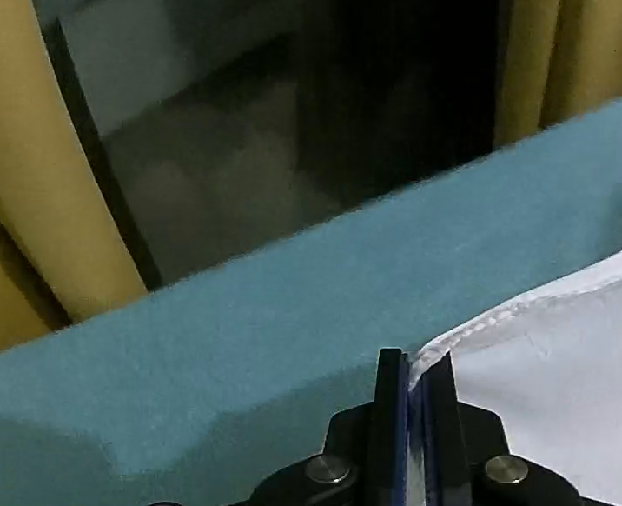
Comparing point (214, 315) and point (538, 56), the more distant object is point (538, 56).
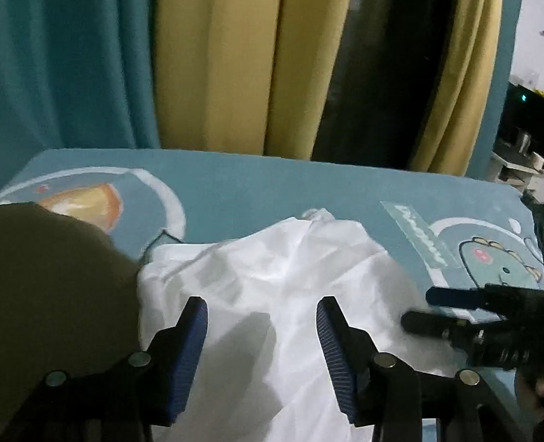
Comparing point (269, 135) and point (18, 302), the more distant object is point (269, 135).
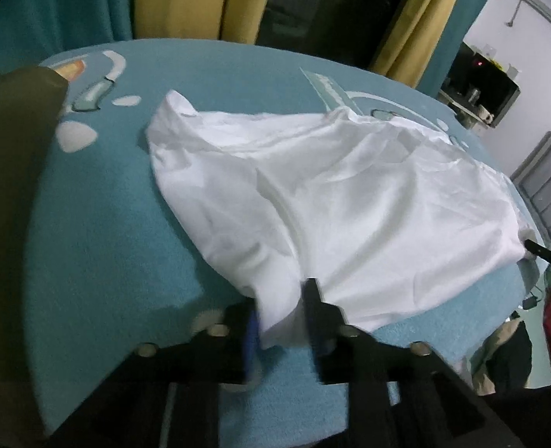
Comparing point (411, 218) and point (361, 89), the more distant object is point (361, 89).
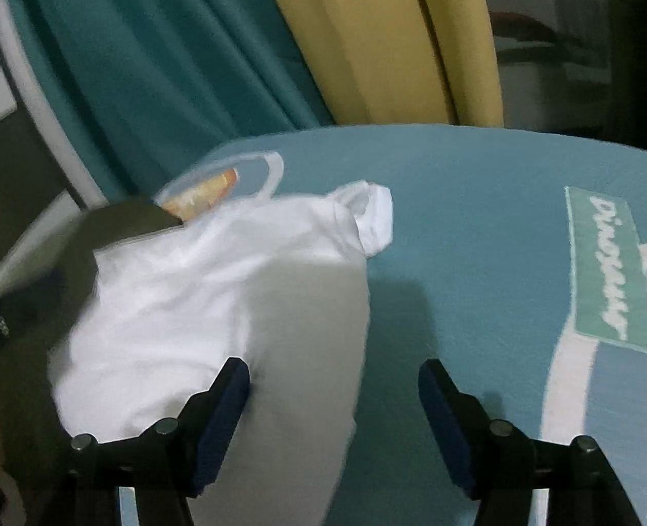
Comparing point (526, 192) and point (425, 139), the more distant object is point (425, 139).
